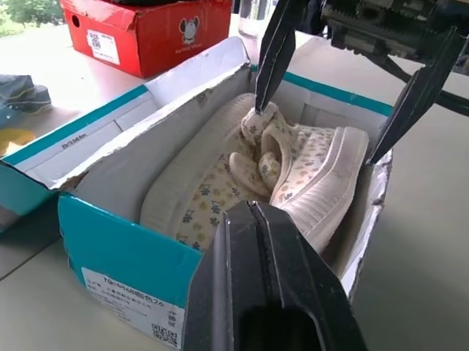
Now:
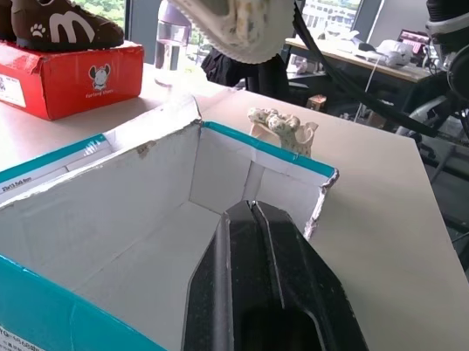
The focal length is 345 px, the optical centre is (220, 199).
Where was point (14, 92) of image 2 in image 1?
[109, 49]
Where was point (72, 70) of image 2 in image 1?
[163, 24]
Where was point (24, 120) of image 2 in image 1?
[118, 78]
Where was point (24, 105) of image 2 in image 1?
[118, 62]
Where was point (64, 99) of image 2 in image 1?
[156, 55]
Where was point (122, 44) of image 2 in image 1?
out of view
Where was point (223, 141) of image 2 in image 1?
[336, 104]
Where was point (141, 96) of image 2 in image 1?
hidden
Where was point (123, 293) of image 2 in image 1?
hidden
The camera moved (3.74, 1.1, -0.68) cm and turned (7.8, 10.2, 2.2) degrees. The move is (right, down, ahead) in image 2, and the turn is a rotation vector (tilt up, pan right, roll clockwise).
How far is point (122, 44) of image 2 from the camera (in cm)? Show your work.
Same point in image 1: out of view, so can't triangulate
Estimated depth ≈ 52.5 cm
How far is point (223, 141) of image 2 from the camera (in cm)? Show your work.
Same point in image 1: (336, 104)
Lens distortion: small
Corrected for the turn = (336, 104) rotated by (-7.8, -10.2, -2.2) degrees = (266, 153)
Disparity in x = 266 - 223 = 43 px
Pixels from centre = 266 - 220 = 46 px
Depth = (focal length · move right - pixels from centre · move ahead) / disparity = (345 · 3.74 - 46 · (-0.68)) / 43 = (1290.3 - (-31.28)) / 43 = 1321.58 / 43 = 30.7 cm
